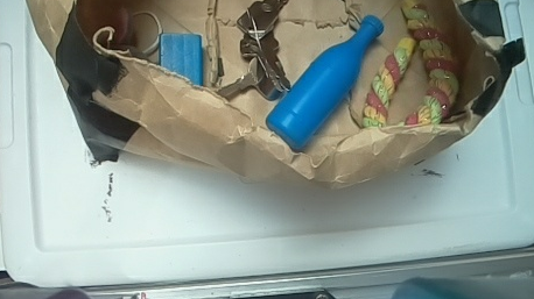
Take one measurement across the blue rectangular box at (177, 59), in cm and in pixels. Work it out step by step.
Physical span ≈ 2.9 cm
Edges: (160, 59), (202, 59)
Span in pixels = 202 − 160 = 42 px
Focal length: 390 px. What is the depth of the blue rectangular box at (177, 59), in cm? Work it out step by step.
Depth = focal length × physical span / span in pixels = 390 × 2.9 / 42 = 26.9 cm
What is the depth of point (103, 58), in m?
0.161
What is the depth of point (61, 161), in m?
0.288
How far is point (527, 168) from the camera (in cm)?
27.7
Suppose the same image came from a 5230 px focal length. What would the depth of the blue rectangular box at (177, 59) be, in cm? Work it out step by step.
Depth = focal length × physical span / span in pixels = 5230 × 2.9 / 42 = 361.1 cm
